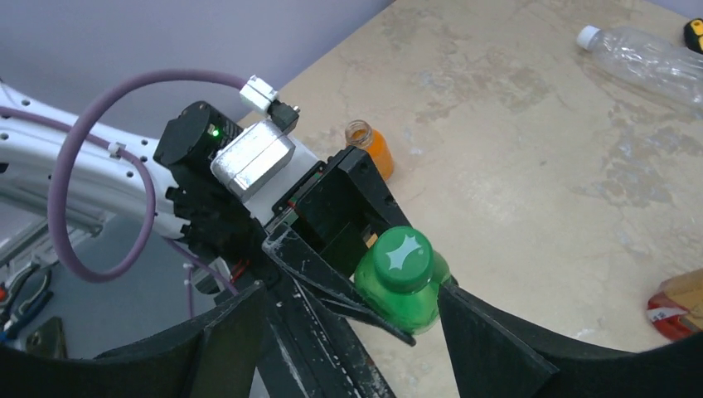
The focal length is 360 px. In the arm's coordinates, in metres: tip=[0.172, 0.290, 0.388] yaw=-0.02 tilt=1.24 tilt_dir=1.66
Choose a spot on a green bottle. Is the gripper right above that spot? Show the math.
Green bottle: at (401, 274)
Going straight down, the gripper lands at: (439, 359)
Offset right in the image ≈ 0.017 m, after correcting for the viewing angle (in raw pixels, the point is left of the landing spot)
Offset up in the image ≈ 0.013 m
Image right, in the arm's axes = (cos(yaw), sin(yaw)) = (cos(-0.02), sin(-0.02)) = (1.000, -0.020)
Image up, in the arm's axes = (-sin(yaw), cos(yaw)) = (0.020, 1.000)
Move = offset right × image right + offset up × image up = 0.017 × (1.000, -0.020) + 0.013 × (0.020, 1.000) = (0.017, 0.013) m
Goal = tip + move = (0.172, 0.290) + (0.017, 0.013) = (0.189, 0.303) m
Distance to move = √(0.017² + 0.013²) = 0.021 m
Lined up (within 0.02 m)? 0.021 ≥ 0.02, so no
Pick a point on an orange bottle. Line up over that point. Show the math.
Orange bottle: at (362, 136)
Going straight down, the gripper lands at: (439, 359)
Offset right in the image ≈ -0.064 m
Offset up in the image ≈ 0.285 m
Image right, in the arm's axes = (cos(yaw), sin(yaw)) = (cos(-0.02), sin(-0.02)) = (1.000, -0.020)
Image up, in the arm's axes = (-sin(yaw), cos(yaw)) = (0.020, 1.000)
Move = offset right × image right + offset up × image up = -0.064 × (1.000, -0.020) + 0.285 × (0.020, 1.000) = (-0.058, 0.286) m
Goal = tip + move = (0.172, 0.290) + (-0.058, 0.286) = (0.114, 0.576) m
Distance to move = √((-0.058)² + 0.286²) = 0.292 m
Lined up to begin with (within 0.02 m)? 0.292 ≥ 0.02, so no
